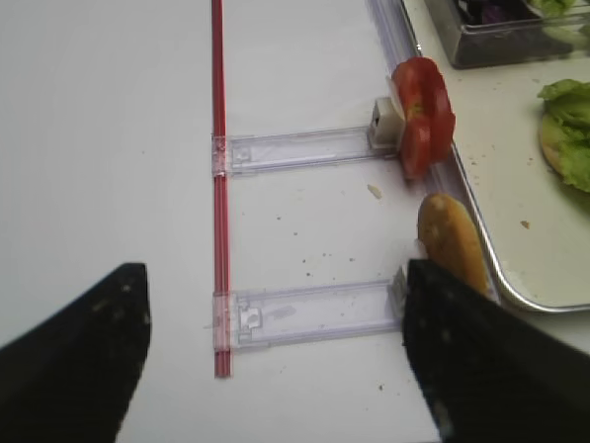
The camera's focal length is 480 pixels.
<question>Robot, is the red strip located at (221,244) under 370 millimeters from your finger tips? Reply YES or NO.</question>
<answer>YES</answer>
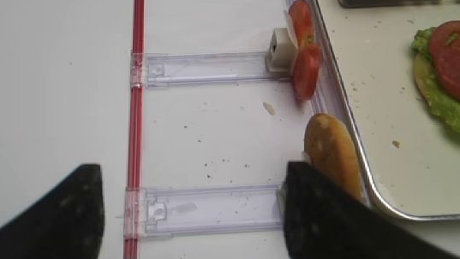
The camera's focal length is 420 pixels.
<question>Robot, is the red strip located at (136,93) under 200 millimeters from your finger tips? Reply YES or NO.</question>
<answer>NO</answer>
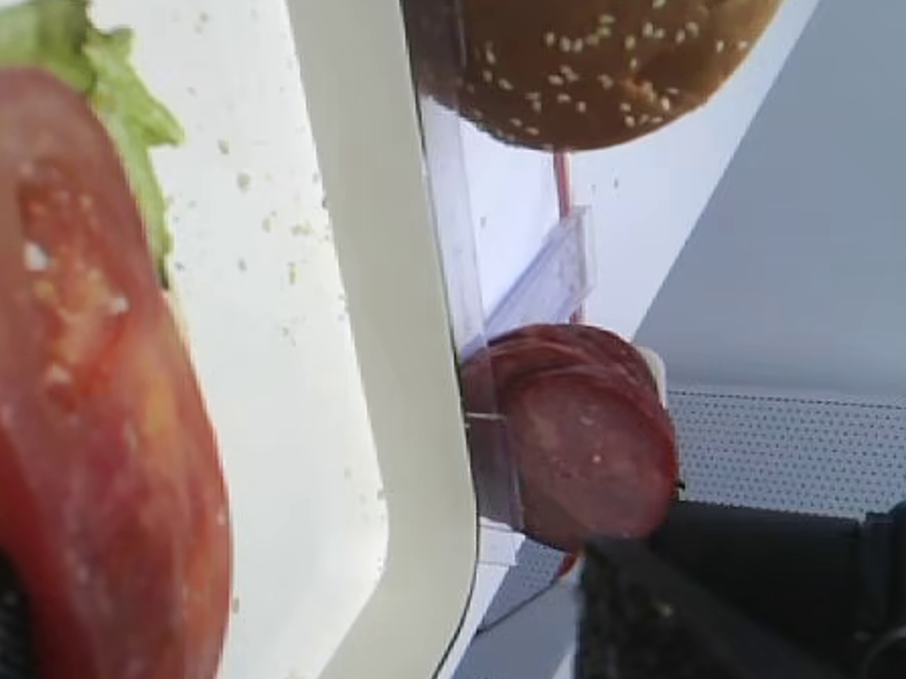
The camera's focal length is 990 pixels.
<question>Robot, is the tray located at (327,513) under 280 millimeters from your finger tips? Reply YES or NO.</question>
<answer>YES</answer>
